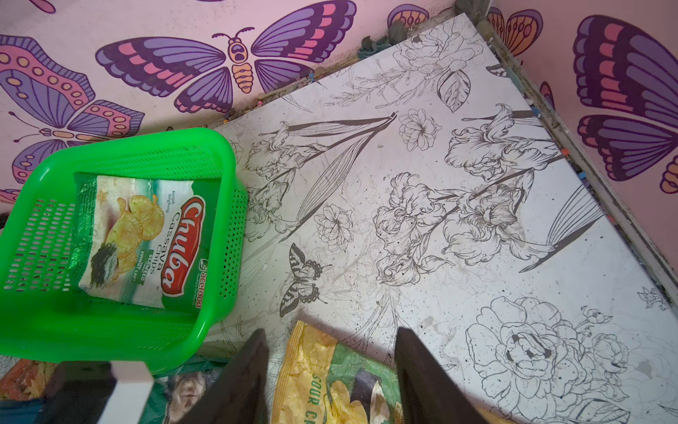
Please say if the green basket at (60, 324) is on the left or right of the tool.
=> Left
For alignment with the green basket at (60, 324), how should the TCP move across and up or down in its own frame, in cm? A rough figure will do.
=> Left by 37 centimeters, down by 18 centimeters
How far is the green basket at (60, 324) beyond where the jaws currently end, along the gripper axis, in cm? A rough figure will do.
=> 15 centimeters
